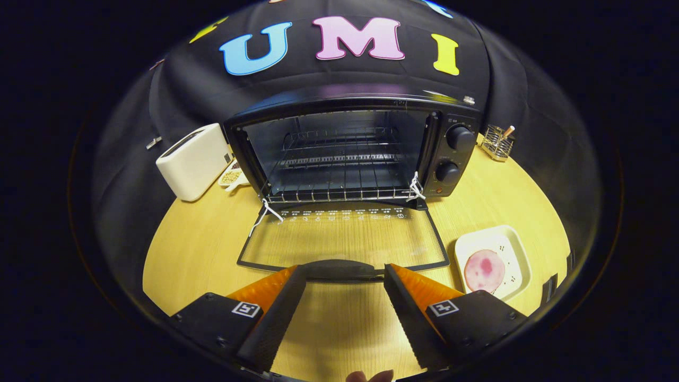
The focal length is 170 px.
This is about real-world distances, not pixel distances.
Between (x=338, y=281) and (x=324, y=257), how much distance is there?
0.151 ft

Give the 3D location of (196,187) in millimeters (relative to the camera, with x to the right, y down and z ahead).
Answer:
(-377, -32, 323)

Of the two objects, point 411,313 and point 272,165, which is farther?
point 272,165

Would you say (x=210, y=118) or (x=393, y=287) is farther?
(x=210, y=118)

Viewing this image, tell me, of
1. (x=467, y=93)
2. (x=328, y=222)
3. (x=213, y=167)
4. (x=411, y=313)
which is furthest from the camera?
(x=467, y=93)

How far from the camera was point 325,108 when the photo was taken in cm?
16.7

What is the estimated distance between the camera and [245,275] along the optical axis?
0.211 metres

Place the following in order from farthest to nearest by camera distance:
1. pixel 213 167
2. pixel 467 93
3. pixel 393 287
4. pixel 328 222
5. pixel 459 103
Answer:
pixel 467 93 → pixel 213 167 → pixel 328 222 → pixel 459 103 → pixel 393 287

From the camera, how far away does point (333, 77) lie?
0.521 m

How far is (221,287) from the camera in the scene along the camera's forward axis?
190 mm

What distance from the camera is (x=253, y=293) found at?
87 millimetres

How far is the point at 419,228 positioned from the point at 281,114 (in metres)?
0.268

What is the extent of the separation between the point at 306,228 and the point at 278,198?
73mm

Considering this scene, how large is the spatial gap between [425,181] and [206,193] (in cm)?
51.2

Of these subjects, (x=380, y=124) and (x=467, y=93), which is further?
(x=467, y=93)

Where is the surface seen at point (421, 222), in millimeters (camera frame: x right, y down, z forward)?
(127, 46, 264)

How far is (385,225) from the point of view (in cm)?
26.5

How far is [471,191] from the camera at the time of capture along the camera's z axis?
0.302m

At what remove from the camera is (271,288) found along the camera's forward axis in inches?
3.85

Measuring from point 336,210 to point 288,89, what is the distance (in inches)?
24.36

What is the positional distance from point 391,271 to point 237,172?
43.0 centimetres

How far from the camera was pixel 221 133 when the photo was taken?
1.179ft

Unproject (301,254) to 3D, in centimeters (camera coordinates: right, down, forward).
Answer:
(-6.4, 9.5, 23.7)
